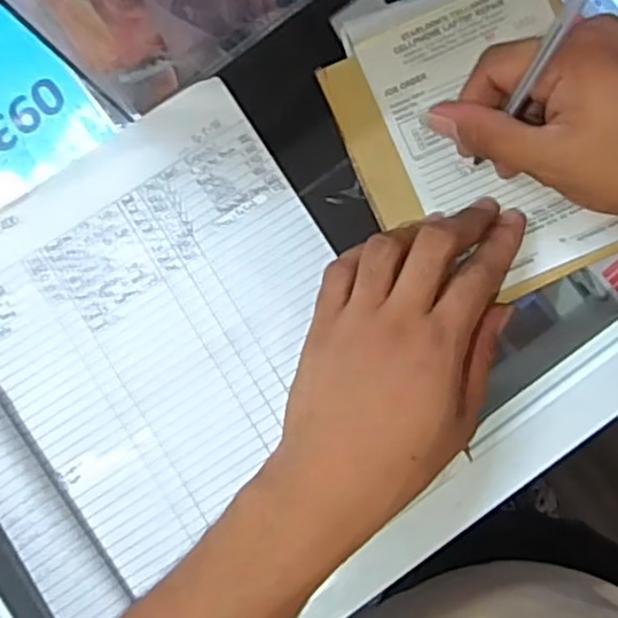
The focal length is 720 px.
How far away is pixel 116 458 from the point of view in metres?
0.391

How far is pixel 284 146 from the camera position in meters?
0.508

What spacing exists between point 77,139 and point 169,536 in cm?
22.5

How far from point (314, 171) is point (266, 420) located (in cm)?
21.2

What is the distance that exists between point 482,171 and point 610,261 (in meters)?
0.247

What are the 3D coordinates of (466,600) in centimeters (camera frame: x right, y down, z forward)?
(9.4, 17.3, 41.8)

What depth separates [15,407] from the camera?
1.305ft

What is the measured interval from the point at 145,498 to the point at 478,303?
0.654 feet

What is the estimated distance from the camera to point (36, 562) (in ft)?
1.252

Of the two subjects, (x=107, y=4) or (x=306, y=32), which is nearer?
(x=107, y=4)

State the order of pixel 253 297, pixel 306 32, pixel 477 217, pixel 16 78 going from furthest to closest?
pixel 306 32, pixel 16 78, pixel 253 297, pixel 477 217

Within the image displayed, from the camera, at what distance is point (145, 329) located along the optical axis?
0.397 metres

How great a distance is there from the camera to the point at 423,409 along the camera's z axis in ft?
1.038

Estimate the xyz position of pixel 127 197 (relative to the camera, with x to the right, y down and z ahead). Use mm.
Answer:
(-97, -60, 405)

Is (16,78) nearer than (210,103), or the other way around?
(210,103)

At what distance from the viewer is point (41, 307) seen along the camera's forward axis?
1.325 ft

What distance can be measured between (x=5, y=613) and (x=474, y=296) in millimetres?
303

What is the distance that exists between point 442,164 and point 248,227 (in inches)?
4.31

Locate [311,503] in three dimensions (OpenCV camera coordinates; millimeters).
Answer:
(2, 85, 316)

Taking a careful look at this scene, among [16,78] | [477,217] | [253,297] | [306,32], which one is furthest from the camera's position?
[306,32]

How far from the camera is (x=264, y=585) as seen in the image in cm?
31.7

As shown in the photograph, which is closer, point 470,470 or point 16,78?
point 470,470

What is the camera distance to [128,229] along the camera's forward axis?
0.405 m
